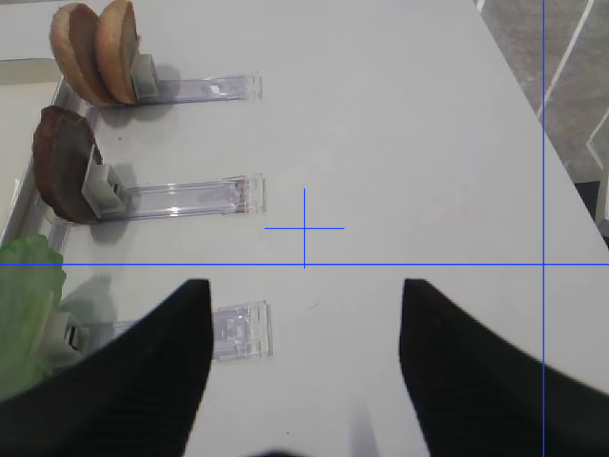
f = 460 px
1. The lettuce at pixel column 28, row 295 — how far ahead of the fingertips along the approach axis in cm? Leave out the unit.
14.3
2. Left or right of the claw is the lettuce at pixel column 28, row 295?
left
